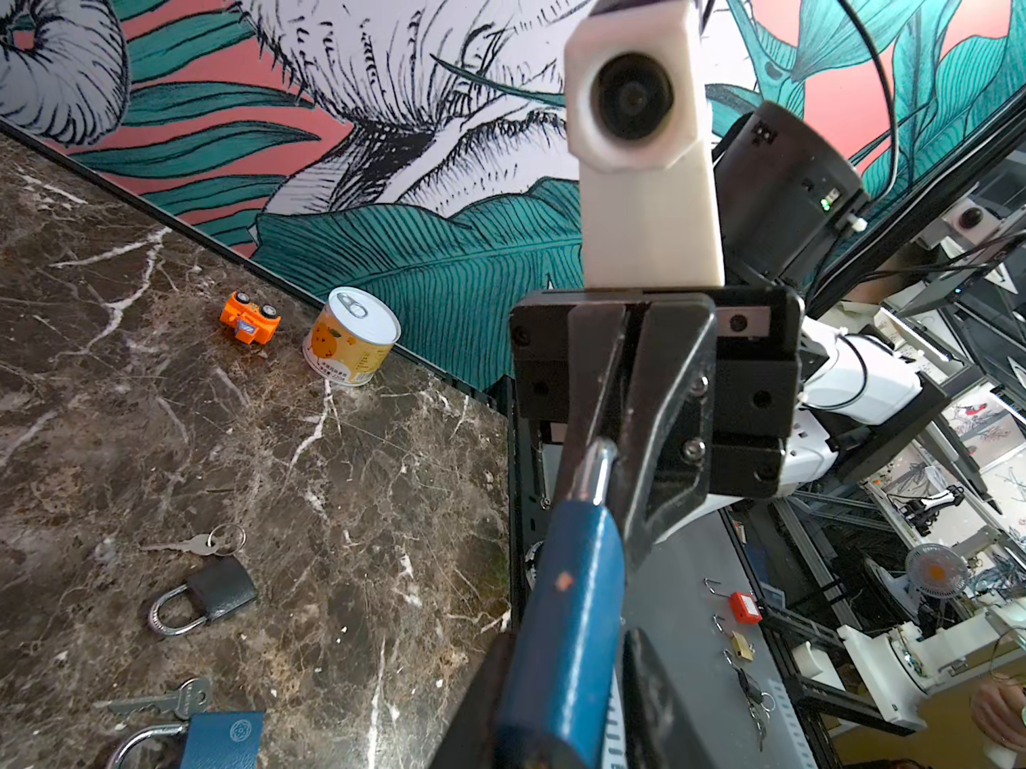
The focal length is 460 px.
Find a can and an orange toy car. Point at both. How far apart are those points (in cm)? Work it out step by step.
Can: at (351, 336), depth ~ 44.1 cm
Orange toy car: at (257, 319), depth ~ 41.9 cm
Offset in the image plane ~ 7.8 cm
Depth offset = 44.1 - 41.9 = 2.2 cm
Total distance = sqrt(offset in the image plane**2 + depth offset**2) = sqrt(7.8**2 + 2.2**2) = 8.1 cm
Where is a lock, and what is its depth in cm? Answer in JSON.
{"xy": [221, 587], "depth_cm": 28.4}
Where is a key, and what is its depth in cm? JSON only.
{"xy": [189, 700], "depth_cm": 25.2}
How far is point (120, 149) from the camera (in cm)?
48.1
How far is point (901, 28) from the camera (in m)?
0.499
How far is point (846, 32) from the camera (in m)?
0.494
